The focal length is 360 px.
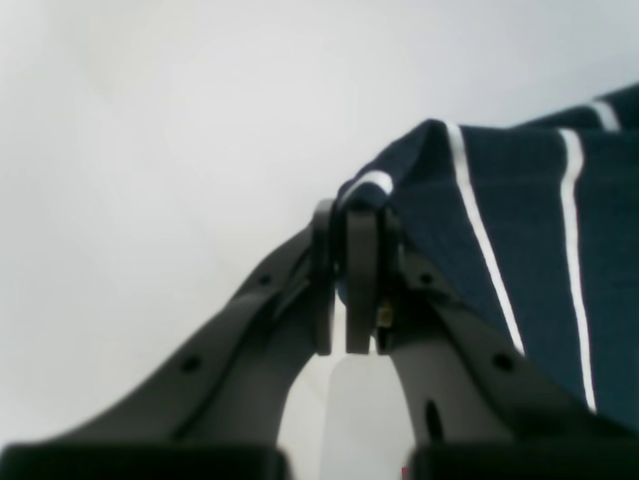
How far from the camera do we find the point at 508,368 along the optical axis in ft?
0.199

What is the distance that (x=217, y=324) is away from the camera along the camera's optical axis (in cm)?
7.4

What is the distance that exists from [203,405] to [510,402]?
48 mm

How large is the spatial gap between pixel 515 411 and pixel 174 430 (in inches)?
1.98

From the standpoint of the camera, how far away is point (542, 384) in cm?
5.7

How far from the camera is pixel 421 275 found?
0.088 m

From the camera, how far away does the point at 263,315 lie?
0.078 metres

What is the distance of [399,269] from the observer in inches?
3.53

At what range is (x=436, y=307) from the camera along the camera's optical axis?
0.249 ft

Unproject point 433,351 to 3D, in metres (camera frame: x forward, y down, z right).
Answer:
(0.075, 0.024, 0.025)

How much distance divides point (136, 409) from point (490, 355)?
2.33 inches

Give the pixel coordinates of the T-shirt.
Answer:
(617, 267)

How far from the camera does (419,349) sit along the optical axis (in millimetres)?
83

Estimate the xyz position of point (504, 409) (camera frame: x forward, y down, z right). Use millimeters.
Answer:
(52, 26, 28)

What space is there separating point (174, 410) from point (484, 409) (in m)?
0.048
